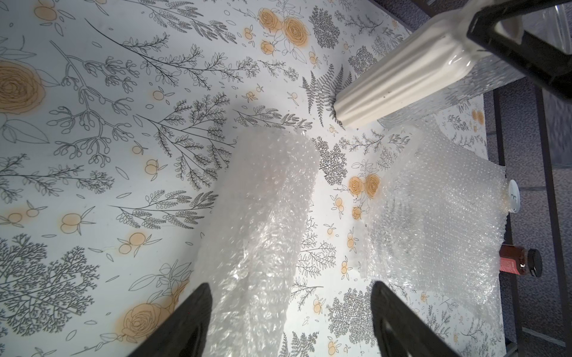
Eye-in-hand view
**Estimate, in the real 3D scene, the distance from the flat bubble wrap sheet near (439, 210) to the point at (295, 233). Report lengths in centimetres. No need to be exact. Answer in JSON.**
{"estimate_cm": 39}

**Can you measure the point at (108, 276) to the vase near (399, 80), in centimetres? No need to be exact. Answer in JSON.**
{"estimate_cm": 32}

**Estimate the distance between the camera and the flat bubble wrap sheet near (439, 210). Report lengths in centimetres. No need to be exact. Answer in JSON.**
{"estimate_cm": 42}

